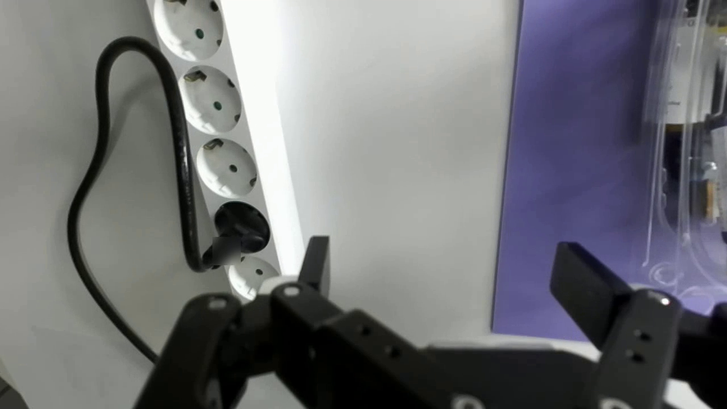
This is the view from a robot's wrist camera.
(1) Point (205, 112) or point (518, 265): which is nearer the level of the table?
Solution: Point (518, 265)
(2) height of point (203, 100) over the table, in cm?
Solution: 2.3 cm
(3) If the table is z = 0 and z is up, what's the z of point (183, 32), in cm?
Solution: 2.7 cm
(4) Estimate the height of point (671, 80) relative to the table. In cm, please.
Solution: 2.5 cm
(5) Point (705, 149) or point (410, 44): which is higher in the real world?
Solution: Point (705, 149)
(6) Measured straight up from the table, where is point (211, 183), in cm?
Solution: 3.5 cm
